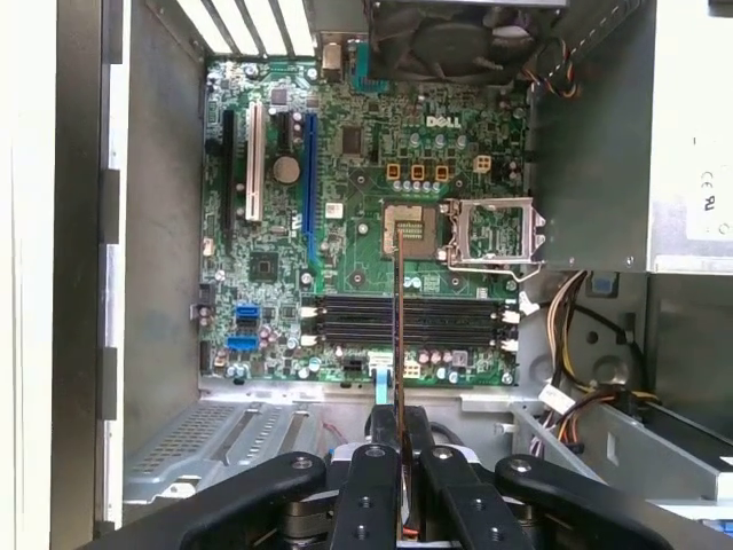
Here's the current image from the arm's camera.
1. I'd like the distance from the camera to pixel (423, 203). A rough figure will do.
~0.35 meters
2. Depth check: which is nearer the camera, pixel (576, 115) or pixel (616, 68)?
pixel (616, 68)
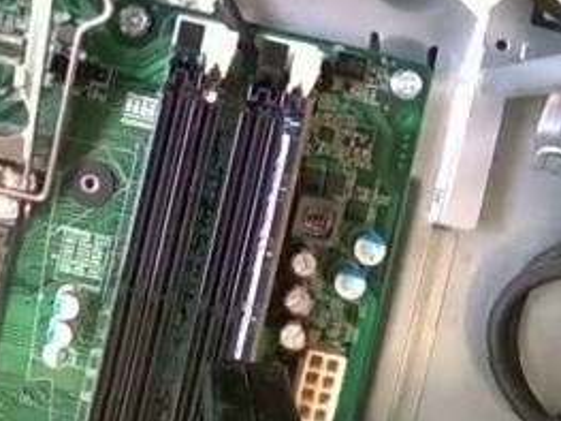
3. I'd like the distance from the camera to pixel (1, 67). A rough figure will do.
~0.21 meters
